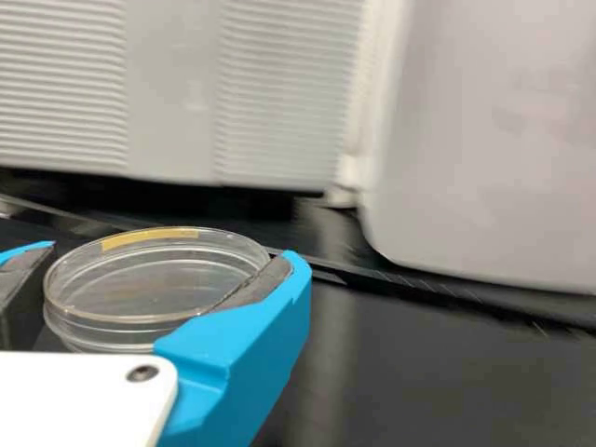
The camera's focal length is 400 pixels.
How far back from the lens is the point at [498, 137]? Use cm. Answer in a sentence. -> The camera sees the point at [498, 137] at a depth of 32.2 cm.
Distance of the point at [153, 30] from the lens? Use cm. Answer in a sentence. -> From the viewpoint of this photo, the point at [153, 30] is 35.5 cm away.
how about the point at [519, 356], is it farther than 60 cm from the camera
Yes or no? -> no
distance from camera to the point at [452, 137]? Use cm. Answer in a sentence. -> Along the camera's viewing axis, the point at [452, 137] is 32.6 cm out.
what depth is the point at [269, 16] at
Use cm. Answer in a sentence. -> By my estimate, the point at [269, 16] is 35.8 cm from the camera.
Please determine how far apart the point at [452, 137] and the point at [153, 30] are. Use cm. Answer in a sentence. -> A straight line from the point at [452, 137] to the point at [153, 30] would be 26.9 cm long.
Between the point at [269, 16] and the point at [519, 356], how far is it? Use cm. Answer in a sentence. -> distance from the point at [519, 356] to the point at [269, 16] is roughly 32.9 cm
